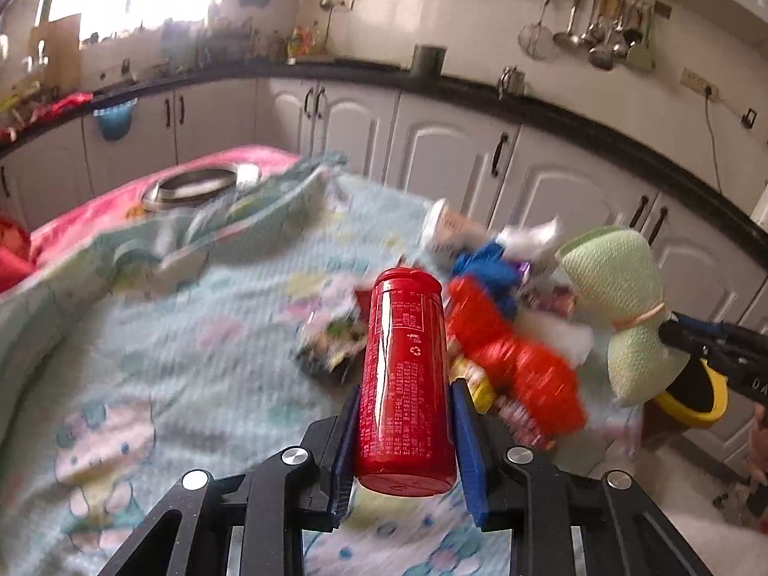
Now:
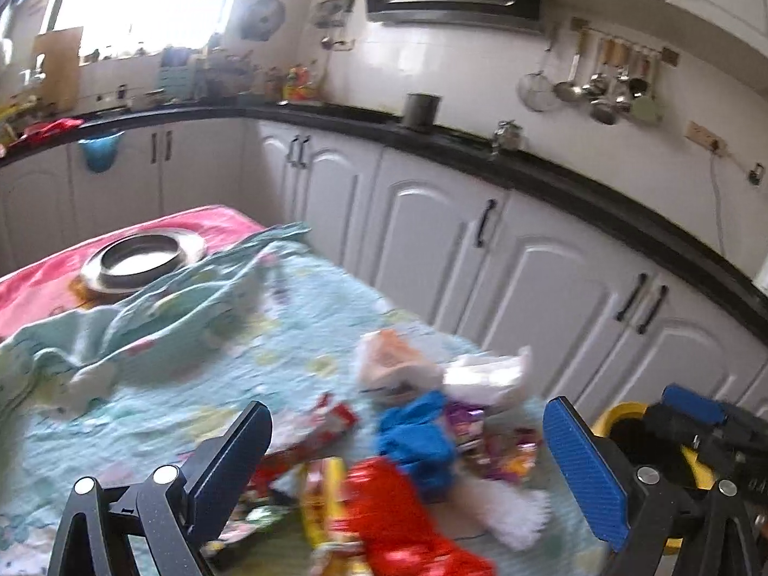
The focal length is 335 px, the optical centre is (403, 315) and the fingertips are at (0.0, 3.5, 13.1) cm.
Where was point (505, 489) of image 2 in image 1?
[557, 320]
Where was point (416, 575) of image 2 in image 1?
[511, 362]
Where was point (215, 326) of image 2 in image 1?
[293, 218]
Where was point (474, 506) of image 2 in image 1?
[535, 330]
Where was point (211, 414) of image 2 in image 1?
[304, 278]
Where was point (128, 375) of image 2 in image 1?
[217, 259]
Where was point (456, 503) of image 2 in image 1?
[521, 327]
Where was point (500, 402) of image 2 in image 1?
[540, 258]
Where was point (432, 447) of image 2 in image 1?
[503, 273]
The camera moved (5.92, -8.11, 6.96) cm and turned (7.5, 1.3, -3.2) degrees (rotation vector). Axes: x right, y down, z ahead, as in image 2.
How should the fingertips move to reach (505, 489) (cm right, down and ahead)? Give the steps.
Same point in image 1: (557, 320)
Lens distortion: too large to triangulate
Estimated depth ≈ 21.9 cm
Right of the camera ≈ 7.7 cm
Down from the camera ≈ 13.1 cm
Offset = (right, down, depth) - fingertips = (7.7, 13.1, 21.9) - (0.0, 3.5, 13.1) = (7.7, 9.6, 8.8) cm
Between the fingers? no
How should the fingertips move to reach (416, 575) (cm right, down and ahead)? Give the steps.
Same point in image 1: (511, 362)
Lens distortion: too large to triangulate
Estimated depth ≈ 14.1 cm
Right of the camera ≈ 0.7 cm
Down from the camera ≈ 14.1 cm
Offset = (right, down, depth) - fingertips = (0.7, 14.1, 14.1) - (0.0, 3.5, 13.1) = (0.7, 10.6, 1.0) cm
Between the fingers? no
